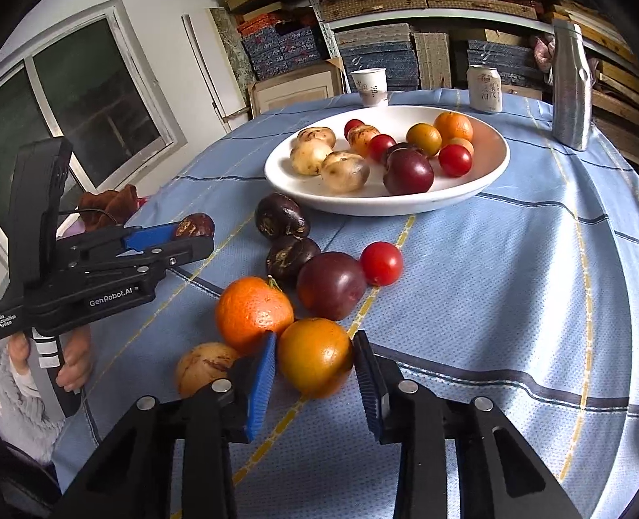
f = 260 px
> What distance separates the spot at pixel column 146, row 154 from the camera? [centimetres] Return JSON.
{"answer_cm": 111.5}
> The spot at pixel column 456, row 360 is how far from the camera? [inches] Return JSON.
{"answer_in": 4.4}
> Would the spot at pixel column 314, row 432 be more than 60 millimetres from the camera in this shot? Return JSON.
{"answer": true}
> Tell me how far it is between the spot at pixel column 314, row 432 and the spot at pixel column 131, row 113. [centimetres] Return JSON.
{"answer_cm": 162.2}
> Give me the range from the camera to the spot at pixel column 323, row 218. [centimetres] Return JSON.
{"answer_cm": 22.5}
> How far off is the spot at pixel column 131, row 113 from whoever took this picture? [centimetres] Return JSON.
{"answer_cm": 97.0}
